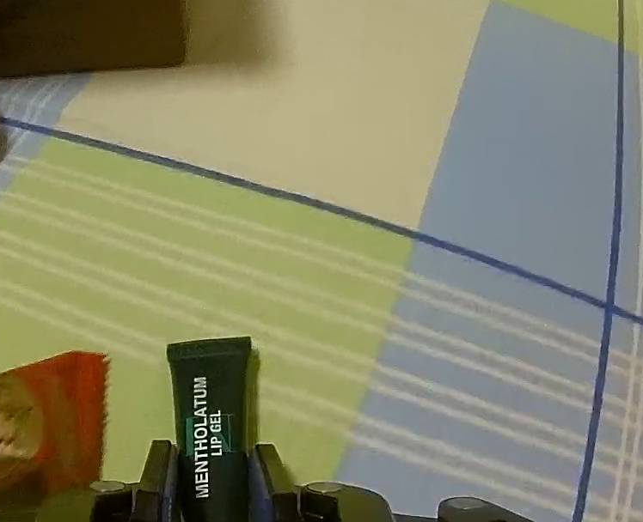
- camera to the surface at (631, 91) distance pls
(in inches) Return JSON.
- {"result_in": 11.3}
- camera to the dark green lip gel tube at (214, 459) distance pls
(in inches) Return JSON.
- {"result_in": 5.4}
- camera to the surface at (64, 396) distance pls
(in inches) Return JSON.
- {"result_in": 6.4}
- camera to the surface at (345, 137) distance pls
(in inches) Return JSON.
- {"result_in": 9.7}
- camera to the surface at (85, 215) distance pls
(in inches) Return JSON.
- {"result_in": 8.5}
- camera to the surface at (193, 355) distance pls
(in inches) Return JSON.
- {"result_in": 6.8}
